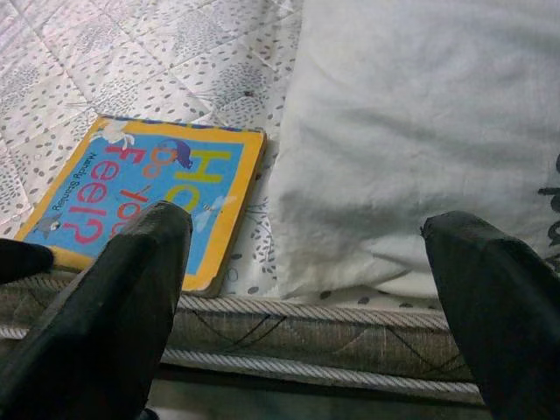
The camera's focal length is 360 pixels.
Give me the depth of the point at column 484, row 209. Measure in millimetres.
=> 190 mm
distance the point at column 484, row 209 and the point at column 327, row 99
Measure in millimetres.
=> 109 mm
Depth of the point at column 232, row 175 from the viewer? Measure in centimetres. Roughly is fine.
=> 32 cm
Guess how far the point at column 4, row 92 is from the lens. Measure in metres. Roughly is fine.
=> 0.45 m
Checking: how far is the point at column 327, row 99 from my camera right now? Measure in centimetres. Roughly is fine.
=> 22 cm
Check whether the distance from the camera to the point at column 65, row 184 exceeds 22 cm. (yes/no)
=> yes
